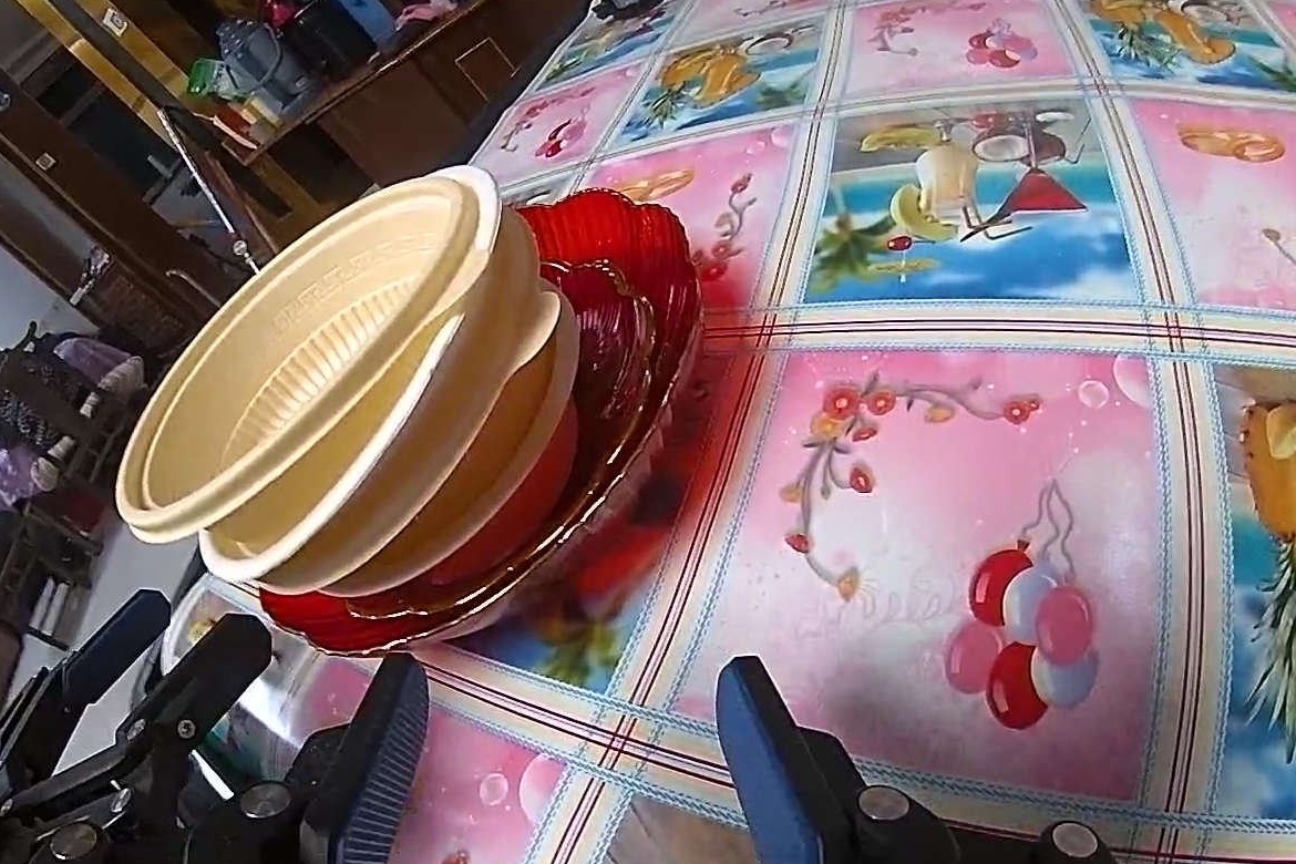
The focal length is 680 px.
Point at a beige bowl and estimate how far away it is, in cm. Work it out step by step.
Location: (316, 523)
Edge pixels: (366, 394), (448, 473)
Size in the image = √((448 - 366)² + (473 - 394)²) = 114 px
Real size ≈ 2.7 cm
Depth = focal length × real size / size in the image = 680 × 2.7 / 114 = 16.1 cm
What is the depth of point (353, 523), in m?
0.158
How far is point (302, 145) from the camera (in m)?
1.883
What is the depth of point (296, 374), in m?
0.251
